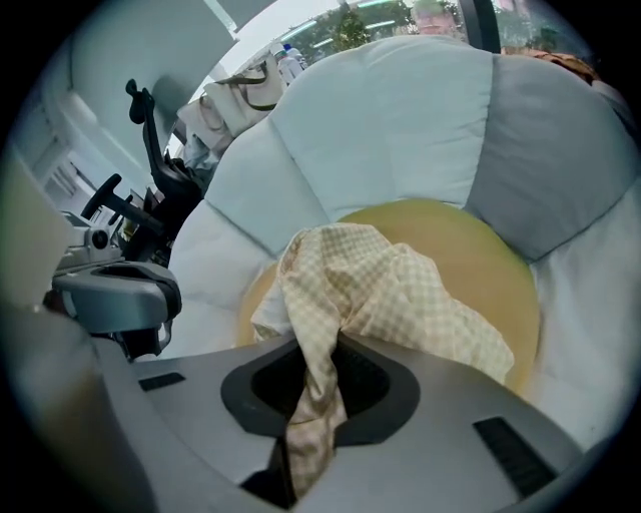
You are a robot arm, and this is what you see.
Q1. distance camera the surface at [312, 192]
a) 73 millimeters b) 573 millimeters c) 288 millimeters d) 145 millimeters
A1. c

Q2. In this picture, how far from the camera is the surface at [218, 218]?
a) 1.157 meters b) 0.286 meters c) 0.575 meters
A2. b

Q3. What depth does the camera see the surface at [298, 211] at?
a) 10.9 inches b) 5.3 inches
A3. a

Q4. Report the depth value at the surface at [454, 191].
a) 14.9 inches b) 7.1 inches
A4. b

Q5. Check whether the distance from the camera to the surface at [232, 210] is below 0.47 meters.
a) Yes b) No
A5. a

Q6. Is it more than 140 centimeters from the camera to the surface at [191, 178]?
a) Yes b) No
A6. b

